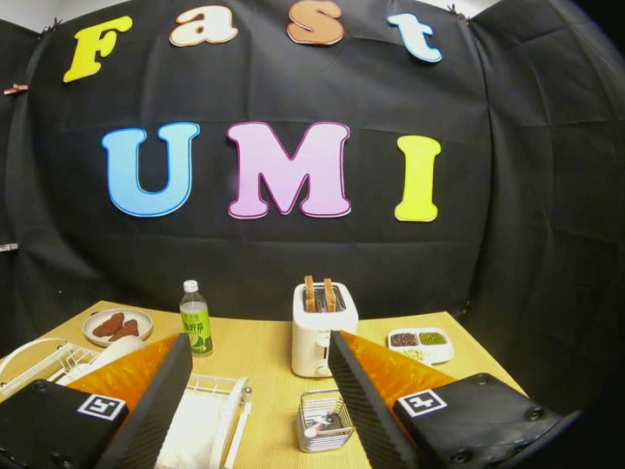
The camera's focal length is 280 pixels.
the white toaster seen at x=315, y=336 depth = 47 centimeters
the point at x=261, y=87 camera range = 69 centimeters
far object the point at x=159, y=47 vs the green label seen at x=196, y=320 = The point at x=159, y=47
the point at x=144, y=46 depth estimate = 60 centimeters
farthest of the point at x=337, y=420 and the point at x=360, y=224 = The point at x=360, y=224
